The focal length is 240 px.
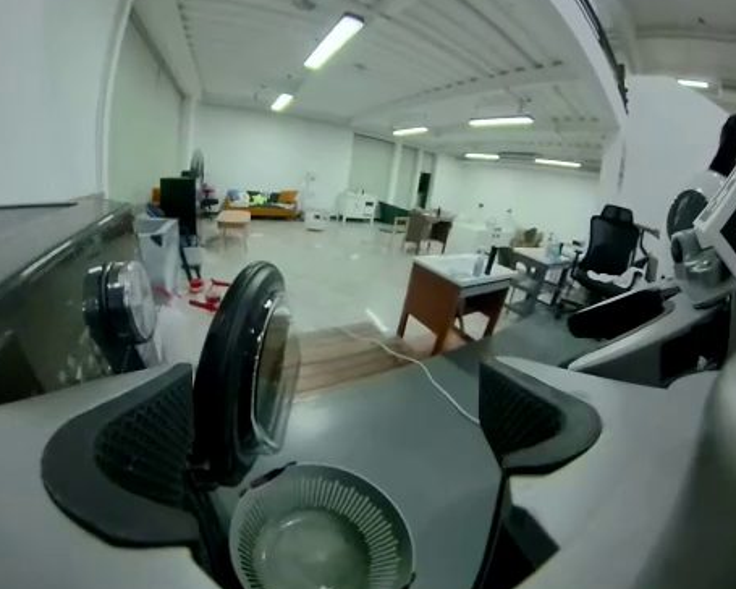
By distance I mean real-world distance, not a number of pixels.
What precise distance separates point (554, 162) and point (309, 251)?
578.8cm

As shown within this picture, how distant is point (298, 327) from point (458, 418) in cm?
125.4

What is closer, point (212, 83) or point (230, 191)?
point (212, 83)

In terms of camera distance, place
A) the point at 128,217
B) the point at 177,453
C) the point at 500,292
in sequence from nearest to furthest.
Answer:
the point at 177,453
the point at 128,217
the point at 500,292

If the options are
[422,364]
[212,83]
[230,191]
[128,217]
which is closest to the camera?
[128,217]

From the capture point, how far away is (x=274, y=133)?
4.326 m

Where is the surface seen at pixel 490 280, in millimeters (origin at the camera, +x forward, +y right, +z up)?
(1348, 698, 61)

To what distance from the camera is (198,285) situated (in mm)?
1020

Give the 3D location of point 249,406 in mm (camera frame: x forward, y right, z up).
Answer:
(341, -173, -178)

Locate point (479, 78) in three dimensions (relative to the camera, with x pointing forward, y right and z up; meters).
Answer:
(2.319, 1.570, 2.692)

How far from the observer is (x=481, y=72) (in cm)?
215.1

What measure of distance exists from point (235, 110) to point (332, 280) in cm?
439.2

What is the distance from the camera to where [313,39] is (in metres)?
1.787

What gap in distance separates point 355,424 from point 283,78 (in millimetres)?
4471

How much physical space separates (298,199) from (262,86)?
2657mm

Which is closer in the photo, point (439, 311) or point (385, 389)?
point (385, 389)

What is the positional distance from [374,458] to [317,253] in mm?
3124

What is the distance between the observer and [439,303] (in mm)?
1362

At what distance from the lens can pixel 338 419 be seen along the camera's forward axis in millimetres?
920

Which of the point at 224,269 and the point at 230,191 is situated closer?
the point at 224,269

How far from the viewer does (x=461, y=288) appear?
4.016ft

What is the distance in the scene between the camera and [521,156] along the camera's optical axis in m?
4.907

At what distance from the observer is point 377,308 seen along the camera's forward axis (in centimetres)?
234.3
